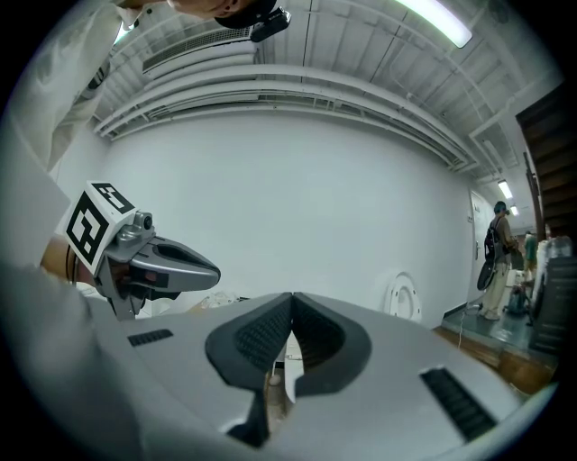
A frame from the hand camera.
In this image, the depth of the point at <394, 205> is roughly 116.8 centimetres.
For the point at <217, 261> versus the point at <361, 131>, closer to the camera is the point at <217, 261>.
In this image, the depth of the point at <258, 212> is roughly 110.7 centimetres.
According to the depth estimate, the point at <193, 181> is 113.2 centimetres from the camera.
